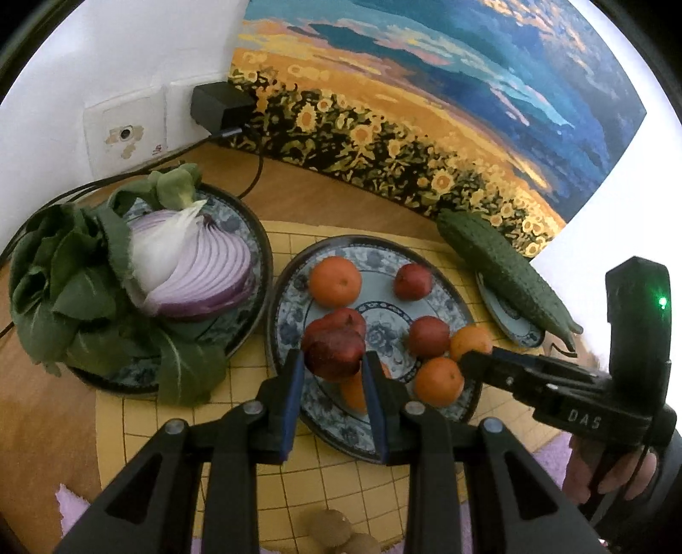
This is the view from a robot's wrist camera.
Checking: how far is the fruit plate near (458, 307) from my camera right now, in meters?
0.215
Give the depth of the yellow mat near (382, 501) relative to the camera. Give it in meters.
0.125
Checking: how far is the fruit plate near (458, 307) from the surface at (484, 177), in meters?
0.171
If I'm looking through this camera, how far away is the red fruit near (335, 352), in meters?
0.116
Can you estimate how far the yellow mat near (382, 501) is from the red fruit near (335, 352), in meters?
0.114
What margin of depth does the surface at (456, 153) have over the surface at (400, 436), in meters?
0.171
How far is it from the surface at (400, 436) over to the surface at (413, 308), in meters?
0.153
